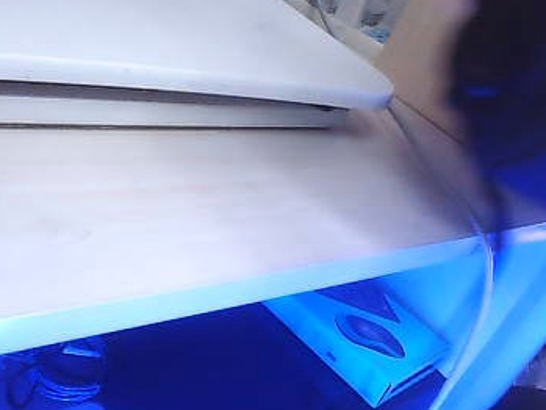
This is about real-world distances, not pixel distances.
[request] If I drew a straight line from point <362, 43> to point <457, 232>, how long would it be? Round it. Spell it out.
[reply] Thirty-seven centimetres.
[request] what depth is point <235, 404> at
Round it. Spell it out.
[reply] Ninety-four centimetres.
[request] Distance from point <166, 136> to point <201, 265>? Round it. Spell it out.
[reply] Fifteen centimetres.
